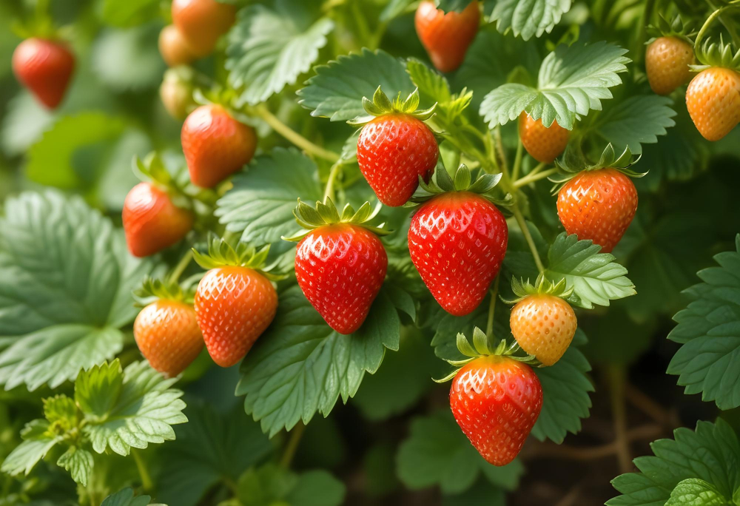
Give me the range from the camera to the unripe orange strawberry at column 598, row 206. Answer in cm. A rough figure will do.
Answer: About 29cm
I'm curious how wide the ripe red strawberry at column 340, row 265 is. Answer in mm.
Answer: About 31mm
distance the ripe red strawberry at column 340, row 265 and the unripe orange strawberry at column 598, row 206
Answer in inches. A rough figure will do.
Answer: About 3in
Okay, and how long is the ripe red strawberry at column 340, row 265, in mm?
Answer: About 46mm
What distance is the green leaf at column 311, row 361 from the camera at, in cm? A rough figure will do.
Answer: About 32cm
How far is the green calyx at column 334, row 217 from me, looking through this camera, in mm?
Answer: About 307mm
